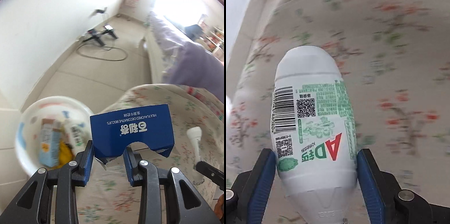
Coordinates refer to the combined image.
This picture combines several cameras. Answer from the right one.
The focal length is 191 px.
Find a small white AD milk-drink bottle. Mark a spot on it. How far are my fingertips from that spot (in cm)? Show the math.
Where the fingertips would meet: pixel (319, 148), depth ≈ 12.9 cm
Small white AD milk-drink bottle: pixel (316, 130), depth ≈ 10.3 cm
Forward = object depth − fingertip depth = 10.3 − 12.9 = -2.6 cm
Right of the fingertips ≈ -0.2 cm
Down from the fingertips ≈ -1.8 cm
Distance = √(forward² + right² + down²) = √((-2.6)² + (-0.2)² + (-1.8)²) = 3.2 cm
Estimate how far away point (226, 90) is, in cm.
68.6
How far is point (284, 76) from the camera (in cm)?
11.9
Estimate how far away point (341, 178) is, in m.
0.094
